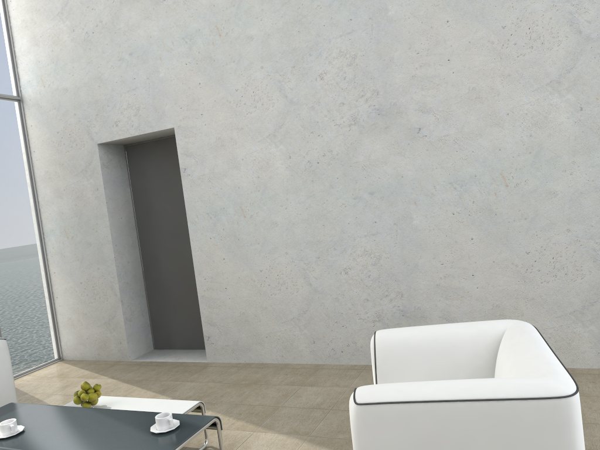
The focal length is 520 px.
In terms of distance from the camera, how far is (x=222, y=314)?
4.53 meters

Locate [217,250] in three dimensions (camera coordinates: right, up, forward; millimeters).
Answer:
(-710, -220, 4482)

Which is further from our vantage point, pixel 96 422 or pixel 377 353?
pixel 96 422

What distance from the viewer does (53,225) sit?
5245 mm

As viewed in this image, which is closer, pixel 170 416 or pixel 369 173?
pixel 170 416

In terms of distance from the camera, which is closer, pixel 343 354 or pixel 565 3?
pixel 565 3

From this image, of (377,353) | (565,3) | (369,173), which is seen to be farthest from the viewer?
(369,173)

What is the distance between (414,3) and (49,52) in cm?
352

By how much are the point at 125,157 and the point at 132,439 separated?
3499 mm

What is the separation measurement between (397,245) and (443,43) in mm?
1450

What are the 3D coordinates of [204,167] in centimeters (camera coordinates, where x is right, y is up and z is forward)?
(-82, 49, 445)

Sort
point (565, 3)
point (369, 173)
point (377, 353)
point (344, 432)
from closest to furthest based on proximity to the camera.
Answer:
point (377, 353) → point (344, 432) → point (565, 3) → point (369, 173)

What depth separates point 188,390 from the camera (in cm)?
398

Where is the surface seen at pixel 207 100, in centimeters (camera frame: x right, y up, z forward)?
(-78, 105, 437)

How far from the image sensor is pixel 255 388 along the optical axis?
383 cm

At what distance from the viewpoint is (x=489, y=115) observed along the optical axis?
138 inches

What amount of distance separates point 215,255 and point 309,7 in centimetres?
214

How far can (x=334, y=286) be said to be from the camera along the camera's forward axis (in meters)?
4.08

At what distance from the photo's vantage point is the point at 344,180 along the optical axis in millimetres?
3957

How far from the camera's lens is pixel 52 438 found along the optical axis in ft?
7.96

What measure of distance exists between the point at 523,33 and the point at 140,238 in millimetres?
3849

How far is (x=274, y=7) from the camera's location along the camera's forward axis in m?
4.04

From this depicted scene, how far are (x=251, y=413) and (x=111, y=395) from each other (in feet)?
4.50
